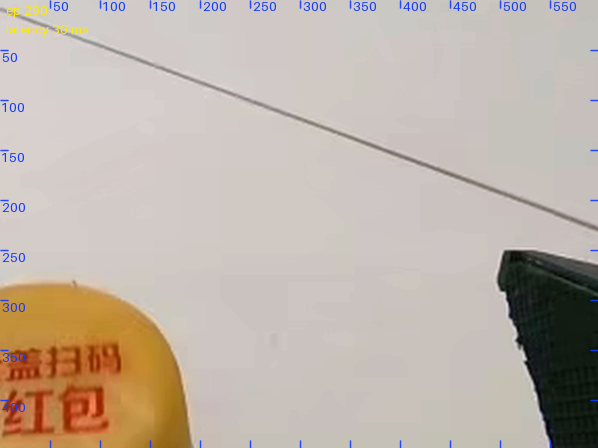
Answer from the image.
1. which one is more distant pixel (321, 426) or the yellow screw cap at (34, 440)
pixel (321, 426)
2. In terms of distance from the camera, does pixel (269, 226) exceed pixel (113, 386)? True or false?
True
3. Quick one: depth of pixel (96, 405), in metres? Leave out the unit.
0.071
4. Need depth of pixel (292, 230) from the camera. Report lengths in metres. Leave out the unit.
0.335
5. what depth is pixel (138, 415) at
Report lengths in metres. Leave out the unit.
0.071
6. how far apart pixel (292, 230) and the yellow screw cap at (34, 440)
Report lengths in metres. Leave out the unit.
0.268
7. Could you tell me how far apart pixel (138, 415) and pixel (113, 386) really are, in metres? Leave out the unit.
0.004
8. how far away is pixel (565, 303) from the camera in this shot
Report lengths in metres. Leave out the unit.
0.095
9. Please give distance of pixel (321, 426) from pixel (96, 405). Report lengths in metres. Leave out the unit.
0.196
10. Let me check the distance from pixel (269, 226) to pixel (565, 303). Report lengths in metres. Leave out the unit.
0.246
